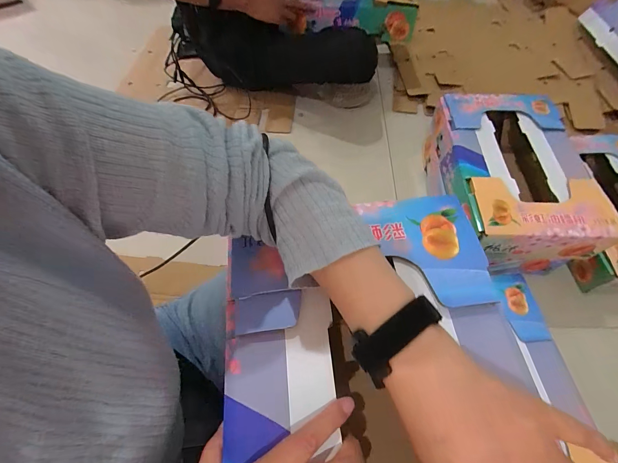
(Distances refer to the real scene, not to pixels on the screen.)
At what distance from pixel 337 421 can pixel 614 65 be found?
1430mm

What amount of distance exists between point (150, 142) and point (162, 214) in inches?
1.92

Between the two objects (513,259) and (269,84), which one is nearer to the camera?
(513,259)

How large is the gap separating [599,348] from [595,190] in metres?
0.321

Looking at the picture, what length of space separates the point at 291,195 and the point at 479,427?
0.652 feet

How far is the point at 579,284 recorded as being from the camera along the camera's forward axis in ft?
2.144

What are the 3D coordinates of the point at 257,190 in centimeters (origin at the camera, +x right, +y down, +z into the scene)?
(-3.8, -3.0, 23.3)

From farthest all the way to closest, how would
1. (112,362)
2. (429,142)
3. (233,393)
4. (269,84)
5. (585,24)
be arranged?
(585,24)
(269,84)
(429,142)
(233,393)
(112,362)

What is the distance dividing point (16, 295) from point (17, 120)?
8.6 cm

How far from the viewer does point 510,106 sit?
0.701 meters

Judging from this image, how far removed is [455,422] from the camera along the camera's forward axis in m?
0.182

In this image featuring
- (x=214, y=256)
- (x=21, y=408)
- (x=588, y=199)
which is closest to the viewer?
(x=21, y=408)

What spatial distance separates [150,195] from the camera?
0.645ft

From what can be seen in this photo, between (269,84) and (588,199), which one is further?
(269,84)

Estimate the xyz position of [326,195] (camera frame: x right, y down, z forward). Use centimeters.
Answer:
(1.4, -2.8, 24.4)

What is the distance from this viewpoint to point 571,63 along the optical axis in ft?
3.365

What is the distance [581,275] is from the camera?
0.646m

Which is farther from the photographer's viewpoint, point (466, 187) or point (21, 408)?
point (466, 187)

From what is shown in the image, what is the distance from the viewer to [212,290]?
44.9 cm

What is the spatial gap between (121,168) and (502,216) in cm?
57.6

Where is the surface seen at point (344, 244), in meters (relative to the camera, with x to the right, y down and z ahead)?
(0.027, 0.010, 0.226)

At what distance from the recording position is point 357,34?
82.9cm

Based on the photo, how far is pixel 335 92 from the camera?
3.248 ft
